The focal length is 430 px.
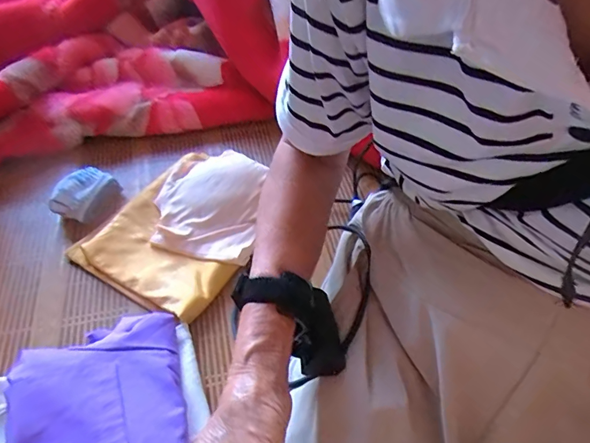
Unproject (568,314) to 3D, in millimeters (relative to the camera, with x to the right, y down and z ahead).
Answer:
(183, 62, 285)

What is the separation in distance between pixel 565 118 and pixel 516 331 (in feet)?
0.550

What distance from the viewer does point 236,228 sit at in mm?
537

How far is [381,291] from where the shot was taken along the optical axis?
1.178 ft

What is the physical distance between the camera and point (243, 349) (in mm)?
290

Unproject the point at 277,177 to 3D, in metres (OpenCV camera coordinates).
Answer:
(-0.015, -0.037, 0.364)

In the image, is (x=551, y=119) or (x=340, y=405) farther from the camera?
(x=340, y=405)

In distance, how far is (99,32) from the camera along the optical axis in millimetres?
716

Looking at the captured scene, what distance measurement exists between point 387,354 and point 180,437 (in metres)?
0.189

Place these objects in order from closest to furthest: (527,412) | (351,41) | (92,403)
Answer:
(351,41) < (527,412) < (92,403)

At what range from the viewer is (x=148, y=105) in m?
0.665

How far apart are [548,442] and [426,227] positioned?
0.178m

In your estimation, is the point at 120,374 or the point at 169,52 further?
the point at 169,52

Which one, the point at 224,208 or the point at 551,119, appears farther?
the point at 224,208

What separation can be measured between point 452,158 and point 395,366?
0.628 ft

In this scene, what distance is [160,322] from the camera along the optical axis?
44.2cm

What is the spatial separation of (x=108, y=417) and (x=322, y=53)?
0.331 meters

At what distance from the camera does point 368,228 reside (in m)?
0.403

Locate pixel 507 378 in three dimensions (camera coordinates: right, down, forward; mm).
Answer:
(151, 112, 303)

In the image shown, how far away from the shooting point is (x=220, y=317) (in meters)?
0.492

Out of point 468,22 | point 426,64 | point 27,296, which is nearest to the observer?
point 468,22

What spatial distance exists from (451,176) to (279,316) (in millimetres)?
151

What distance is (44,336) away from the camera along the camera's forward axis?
0.466 metres
